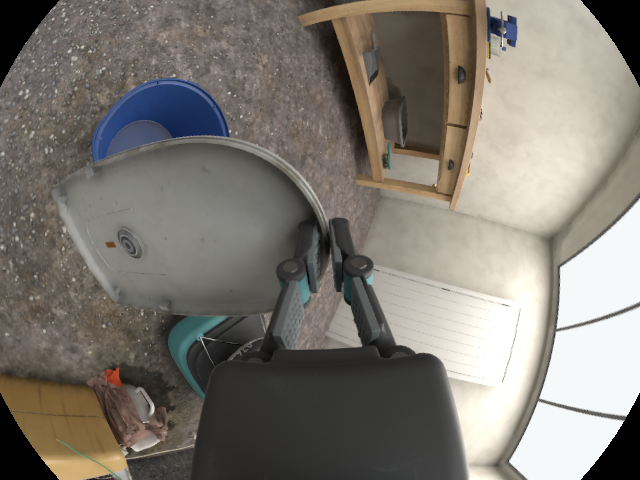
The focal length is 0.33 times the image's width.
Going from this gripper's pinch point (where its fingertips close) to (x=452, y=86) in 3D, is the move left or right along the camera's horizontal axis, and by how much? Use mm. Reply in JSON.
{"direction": "right", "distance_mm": 658}

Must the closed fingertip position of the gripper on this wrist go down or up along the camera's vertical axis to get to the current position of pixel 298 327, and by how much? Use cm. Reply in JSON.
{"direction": "down", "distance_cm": 3.8}

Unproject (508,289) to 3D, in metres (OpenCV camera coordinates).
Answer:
(2.112, 0.555, 1.688)

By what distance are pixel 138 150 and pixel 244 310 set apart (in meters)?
0.165

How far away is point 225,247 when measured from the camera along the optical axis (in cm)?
15.9

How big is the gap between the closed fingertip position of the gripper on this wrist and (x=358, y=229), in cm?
209.3

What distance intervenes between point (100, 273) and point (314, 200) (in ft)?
1.084

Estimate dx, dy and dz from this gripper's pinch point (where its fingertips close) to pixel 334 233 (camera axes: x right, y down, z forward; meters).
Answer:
(0.005, -0.008, -0.011)

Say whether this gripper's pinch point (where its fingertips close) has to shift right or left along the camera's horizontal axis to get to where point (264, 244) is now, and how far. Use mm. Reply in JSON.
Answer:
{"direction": "left", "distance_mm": 45}

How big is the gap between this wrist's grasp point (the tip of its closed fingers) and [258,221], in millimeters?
50

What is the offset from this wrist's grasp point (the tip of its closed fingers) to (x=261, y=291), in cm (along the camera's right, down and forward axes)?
(-5.7, 4.4, 5.1)

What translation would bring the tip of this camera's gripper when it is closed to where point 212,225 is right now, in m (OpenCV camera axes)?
(-0.084, -0.015, 0.011)

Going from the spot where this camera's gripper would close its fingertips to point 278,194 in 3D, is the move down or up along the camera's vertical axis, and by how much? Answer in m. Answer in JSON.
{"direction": "up", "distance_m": 0.033}

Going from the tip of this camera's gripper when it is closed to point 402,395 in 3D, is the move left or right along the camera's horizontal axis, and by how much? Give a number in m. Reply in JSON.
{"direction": "right", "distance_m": 0.017}

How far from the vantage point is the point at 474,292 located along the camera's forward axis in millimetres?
1746

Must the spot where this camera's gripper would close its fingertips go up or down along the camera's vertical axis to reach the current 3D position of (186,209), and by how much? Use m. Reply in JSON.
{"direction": "up", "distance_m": 0.027}

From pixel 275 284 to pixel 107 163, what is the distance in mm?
187

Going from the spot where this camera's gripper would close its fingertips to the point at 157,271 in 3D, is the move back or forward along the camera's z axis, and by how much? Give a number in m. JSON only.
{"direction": "forward", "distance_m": 0.045}

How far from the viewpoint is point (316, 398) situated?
42mm

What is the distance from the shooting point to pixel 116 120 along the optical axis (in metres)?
0.216
